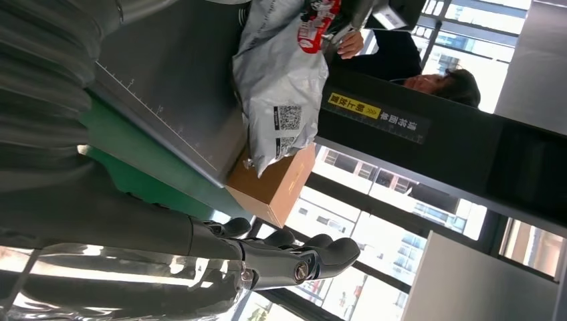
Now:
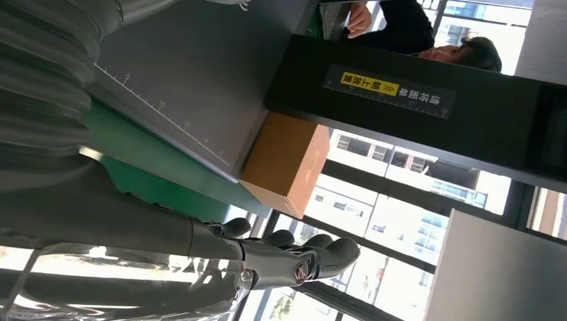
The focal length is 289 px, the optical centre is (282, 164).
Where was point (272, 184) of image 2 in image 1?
[256, 192]
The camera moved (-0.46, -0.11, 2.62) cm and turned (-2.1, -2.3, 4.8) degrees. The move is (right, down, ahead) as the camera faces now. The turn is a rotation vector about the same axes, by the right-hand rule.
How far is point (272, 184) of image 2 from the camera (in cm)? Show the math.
In image 1: (256, 192)
Lens distortion: small
Corrected for the turn = (256, 192) rotated by (2.1, 2.3, -4.8) degrees = (270, 183)
Shift in x = 270 - 272 = -2 px, too small to triangulate
Depth ≈ 49.8 cm
